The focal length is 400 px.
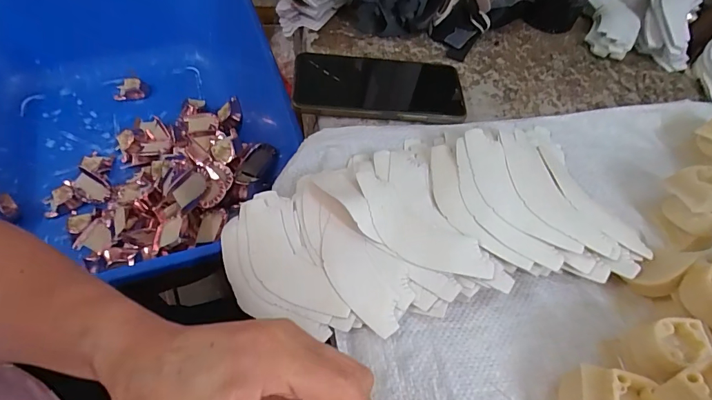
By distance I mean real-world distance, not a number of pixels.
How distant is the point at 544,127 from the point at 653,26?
223mm

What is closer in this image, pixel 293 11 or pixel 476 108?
pixel 476 108

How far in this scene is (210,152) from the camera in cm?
50.7

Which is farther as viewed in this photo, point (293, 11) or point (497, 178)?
point (293, 11)

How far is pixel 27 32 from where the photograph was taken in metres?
0.665

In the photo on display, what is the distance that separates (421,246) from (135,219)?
0.388 meters

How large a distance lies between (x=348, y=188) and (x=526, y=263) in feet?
0.452

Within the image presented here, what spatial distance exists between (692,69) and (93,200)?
0.788m

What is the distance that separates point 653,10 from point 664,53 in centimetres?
5.4

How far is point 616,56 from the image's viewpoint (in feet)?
1.515

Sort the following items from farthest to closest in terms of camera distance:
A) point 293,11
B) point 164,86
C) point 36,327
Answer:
point 164,86 → point 293,11 → point 36,327

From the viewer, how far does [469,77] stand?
43.1cm

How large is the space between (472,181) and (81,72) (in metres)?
0.733

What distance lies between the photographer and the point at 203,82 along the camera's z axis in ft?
2.511

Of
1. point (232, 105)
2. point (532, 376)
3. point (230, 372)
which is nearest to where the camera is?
point (230, 372)

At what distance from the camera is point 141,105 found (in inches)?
27.54

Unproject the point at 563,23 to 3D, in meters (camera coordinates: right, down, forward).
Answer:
(0.249, -0.213, 0.486)

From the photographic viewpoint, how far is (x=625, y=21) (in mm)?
472

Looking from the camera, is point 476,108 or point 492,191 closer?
point 492,191

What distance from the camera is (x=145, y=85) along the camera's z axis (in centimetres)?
71.9

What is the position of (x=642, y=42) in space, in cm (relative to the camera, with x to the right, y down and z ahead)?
(33.9, -18.6, 47.8)

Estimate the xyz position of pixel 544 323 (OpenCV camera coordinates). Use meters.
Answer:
(0.133, 0.087, 0.284)

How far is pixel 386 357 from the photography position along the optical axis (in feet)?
0.850
